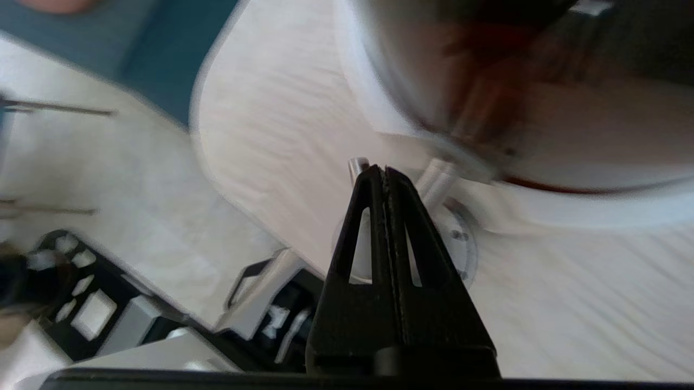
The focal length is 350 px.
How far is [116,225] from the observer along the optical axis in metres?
1.49

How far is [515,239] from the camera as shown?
34.1 centimetres

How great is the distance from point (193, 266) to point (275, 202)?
42.61 inches

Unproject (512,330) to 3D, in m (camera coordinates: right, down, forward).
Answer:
(0.158, 0.129, 0.334)

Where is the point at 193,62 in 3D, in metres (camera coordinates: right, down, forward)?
(-0.384, -0.336, 0.861)

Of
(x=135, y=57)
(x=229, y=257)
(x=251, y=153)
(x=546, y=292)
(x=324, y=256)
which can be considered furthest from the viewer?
(x=229, y=257)

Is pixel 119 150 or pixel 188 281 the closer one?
pixel 188 281

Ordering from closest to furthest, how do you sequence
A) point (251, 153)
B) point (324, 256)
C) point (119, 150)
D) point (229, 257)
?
1. point (324, 256)
2. point (251, 153)
3. point (229, 257)
4. point (119, 150)

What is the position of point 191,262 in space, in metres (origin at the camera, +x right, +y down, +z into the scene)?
(-0.609, 0.255, 1.347)

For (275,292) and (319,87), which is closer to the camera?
(319,87)

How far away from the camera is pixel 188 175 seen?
1387 millimetres

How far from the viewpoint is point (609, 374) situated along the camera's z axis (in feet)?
1.01

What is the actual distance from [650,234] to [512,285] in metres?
0.13

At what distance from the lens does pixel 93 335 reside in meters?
0.55

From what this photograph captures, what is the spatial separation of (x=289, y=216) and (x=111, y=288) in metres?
0.36

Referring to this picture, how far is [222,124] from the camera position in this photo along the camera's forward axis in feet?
1.50

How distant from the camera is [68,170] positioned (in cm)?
160.9

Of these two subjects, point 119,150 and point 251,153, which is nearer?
point 251,153

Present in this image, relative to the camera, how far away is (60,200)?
160.7 centimetres

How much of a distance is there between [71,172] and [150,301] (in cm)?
146.7

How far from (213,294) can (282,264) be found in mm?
489

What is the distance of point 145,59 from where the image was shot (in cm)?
91.6

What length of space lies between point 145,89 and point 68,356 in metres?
0.65
